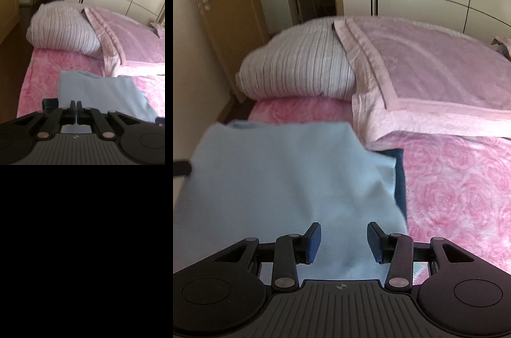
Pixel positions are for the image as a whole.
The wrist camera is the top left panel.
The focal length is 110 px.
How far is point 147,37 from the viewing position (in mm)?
596

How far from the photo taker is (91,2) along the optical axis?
153.3cm

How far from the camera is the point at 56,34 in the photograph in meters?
0.455

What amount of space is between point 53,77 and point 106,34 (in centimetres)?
32.0

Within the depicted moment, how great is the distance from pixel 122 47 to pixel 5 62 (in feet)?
3.862

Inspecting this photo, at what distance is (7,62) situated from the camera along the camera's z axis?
3.349 ft

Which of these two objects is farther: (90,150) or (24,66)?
(24,66)

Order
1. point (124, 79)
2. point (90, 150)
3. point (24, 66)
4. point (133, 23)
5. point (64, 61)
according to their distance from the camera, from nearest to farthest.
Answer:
point (90, 150) → point (124, 79) → point (64, 61) → point (133, 23) → point (24, 66)

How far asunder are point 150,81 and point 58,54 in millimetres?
571

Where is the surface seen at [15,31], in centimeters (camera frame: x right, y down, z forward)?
(-102.1, -77.6, 136.6)

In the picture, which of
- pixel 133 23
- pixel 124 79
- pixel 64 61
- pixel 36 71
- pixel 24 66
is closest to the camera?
pixel 124 79

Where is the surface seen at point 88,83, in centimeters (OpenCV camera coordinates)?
(1.1, 0.2, 23.4)

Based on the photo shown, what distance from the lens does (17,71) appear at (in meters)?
0.995

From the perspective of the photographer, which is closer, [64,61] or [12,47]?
[64,61]

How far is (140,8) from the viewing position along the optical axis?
161.2 centimetres

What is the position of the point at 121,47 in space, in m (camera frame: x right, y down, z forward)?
(0.178, -0.157, 0.460)

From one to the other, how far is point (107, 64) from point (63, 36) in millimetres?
230

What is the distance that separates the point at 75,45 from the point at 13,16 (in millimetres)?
1597

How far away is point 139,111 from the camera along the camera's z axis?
0.821 feet

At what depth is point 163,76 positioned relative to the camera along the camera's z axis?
2.245ft

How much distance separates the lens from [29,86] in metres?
0.376

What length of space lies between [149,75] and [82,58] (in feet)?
1.466

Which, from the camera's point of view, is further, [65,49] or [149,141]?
[65,49]
